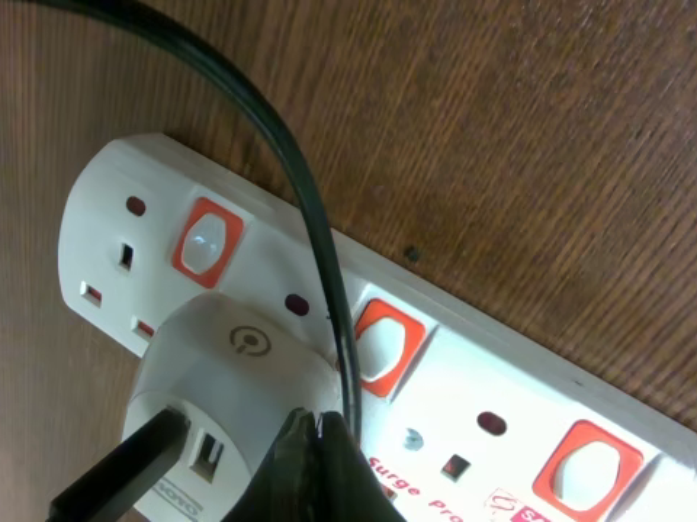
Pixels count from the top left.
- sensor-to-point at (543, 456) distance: 4.4 in
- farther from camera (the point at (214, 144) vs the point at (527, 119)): the point at (214, 144)
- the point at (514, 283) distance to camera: 4.9 in
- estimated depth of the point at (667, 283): 4.4 in
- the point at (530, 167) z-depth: 4.5 in
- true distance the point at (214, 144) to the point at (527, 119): 3.5 in
